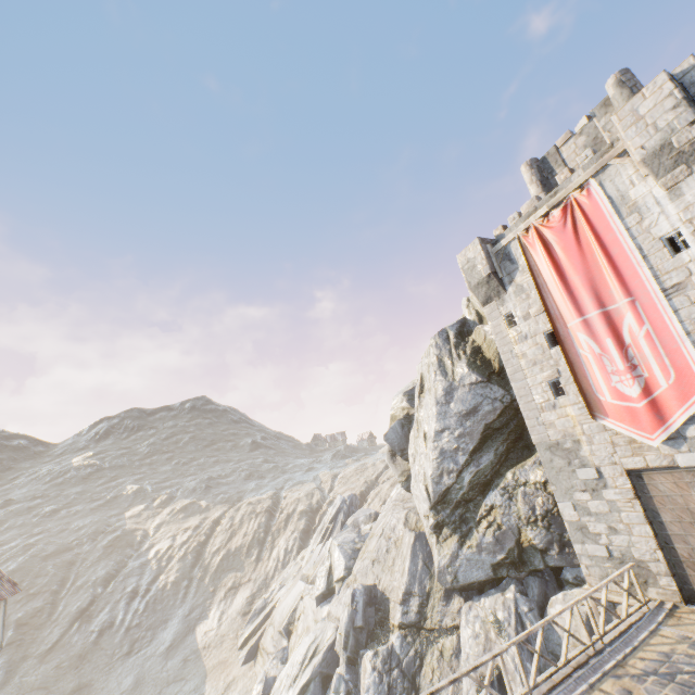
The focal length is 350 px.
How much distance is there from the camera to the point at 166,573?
45094mm

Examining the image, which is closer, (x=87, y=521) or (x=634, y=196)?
(x=634, y=196)

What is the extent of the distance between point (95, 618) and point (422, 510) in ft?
141

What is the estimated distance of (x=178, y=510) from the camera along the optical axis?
63062 millimetres

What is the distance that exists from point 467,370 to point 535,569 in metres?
9.75

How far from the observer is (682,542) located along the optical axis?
10656 mm

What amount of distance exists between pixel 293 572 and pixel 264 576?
5777mm

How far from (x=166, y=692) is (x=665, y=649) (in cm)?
3855

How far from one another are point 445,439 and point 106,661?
41.8 metres

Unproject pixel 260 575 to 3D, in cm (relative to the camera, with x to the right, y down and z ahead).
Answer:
(-1073, 2793, 4266)

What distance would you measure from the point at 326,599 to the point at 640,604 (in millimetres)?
24225

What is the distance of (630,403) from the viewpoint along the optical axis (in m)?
11.3

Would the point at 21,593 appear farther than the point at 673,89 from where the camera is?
Yes

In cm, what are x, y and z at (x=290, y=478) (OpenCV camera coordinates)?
(-1247, 2862, 7600)

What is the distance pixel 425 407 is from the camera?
72.8 feet

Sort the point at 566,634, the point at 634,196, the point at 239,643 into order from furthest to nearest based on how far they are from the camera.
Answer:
the point at 239,643, the point at 634,196, the point at 566,634

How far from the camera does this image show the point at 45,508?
6725cm

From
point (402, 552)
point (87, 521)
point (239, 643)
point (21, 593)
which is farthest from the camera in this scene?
point (87, 521)

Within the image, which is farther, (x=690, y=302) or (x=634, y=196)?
(x=634, y=196)

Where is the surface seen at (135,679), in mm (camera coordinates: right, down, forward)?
(-19569, 30580, 32031)

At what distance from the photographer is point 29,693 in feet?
103

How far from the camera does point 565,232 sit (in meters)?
13.0

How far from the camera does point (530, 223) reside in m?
14.1
